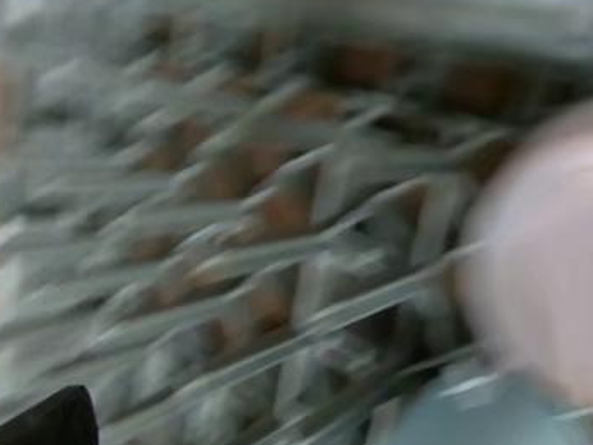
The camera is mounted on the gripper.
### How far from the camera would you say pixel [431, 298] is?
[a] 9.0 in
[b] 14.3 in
[a] 9.0 in

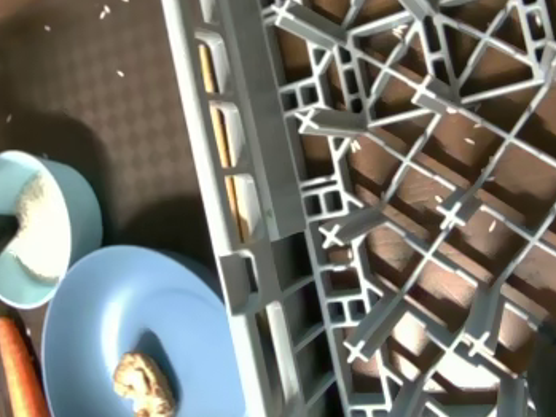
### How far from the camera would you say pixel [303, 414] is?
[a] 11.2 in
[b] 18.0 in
[a] 11.2 in

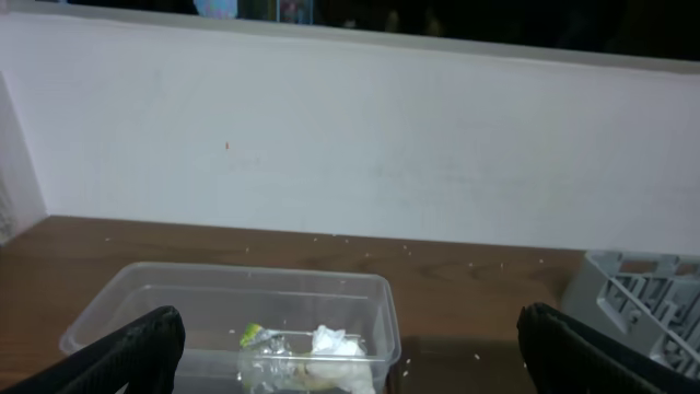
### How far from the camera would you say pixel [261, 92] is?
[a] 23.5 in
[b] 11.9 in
[a] 23.5 in

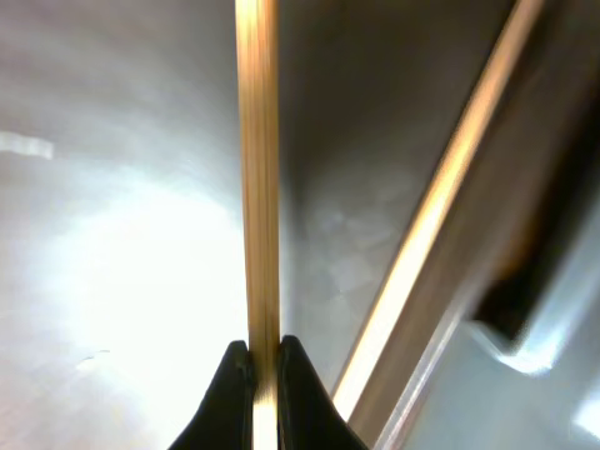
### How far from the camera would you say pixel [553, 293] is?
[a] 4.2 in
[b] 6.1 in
[b] 6.1 in

